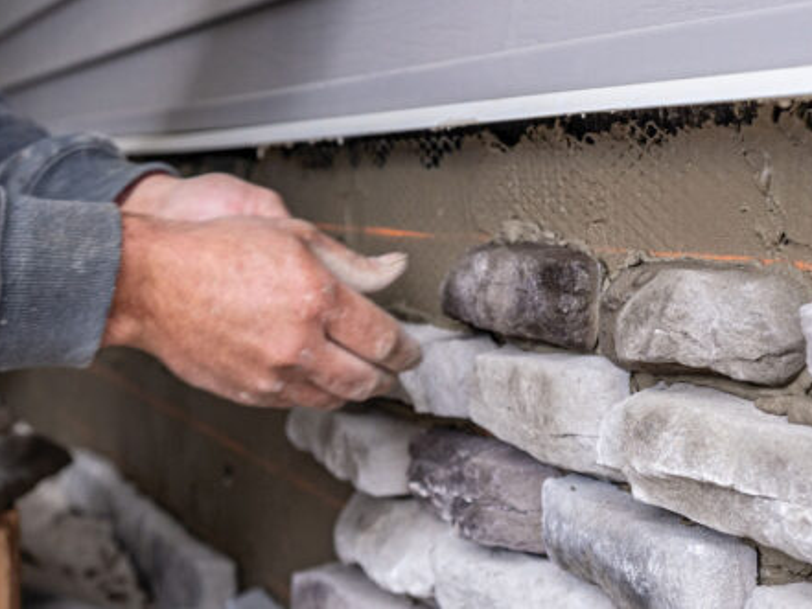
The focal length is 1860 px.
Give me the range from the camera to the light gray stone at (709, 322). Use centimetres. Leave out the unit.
118.3
